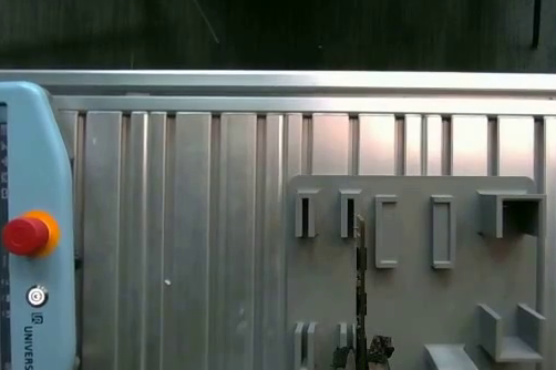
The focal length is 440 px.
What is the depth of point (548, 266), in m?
0.37
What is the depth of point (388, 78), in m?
0.38
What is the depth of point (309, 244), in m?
0.37
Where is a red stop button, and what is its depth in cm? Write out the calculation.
Position in the image: (26, 234)
Opposite edges: (26, 217), (26, 255)
Size in pixels = 255 - 217 = 38 px
Physical size ~ 2.8 cm
Depth = focal length * physical size / size in pixels = 440 * 2.8 / 38 = 32.4 cm
